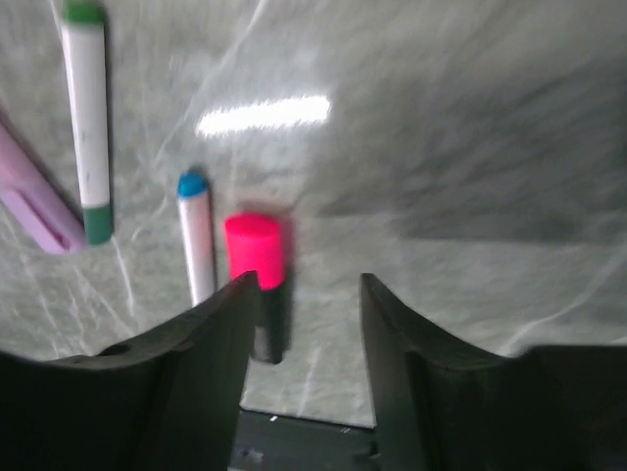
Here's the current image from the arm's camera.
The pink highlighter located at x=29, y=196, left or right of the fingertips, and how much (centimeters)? left 14.2 centimeters
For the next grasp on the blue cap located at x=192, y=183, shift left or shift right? left
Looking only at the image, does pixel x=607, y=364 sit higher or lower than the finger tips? lower
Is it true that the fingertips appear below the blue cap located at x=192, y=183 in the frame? yes
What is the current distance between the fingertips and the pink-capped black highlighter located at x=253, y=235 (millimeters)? 34 millimeters
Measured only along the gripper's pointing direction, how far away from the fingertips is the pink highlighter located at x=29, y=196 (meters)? 0.054 meters
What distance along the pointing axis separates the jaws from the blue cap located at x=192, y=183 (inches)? 1.7 inches
